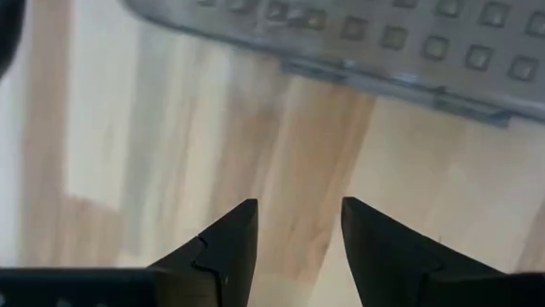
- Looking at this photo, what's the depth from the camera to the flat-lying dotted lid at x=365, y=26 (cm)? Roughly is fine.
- 14 centimeters.
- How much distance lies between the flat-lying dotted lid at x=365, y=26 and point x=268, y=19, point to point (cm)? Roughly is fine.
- 5 centimeters.
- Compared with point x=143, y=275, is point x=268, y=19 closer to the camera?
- No.
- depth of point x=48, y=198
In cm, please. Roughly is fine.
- 20 centimeters.
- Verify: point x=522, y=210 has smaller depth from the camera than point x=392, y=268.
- No.
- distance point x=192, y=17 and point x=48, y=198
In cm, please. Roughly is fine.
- 16 centimeters.
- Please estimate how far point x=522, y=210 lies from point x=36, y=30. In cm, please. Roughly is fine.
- 28 centimeters.
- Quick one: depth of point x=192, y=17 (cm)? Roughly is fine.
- 16 centimeters.
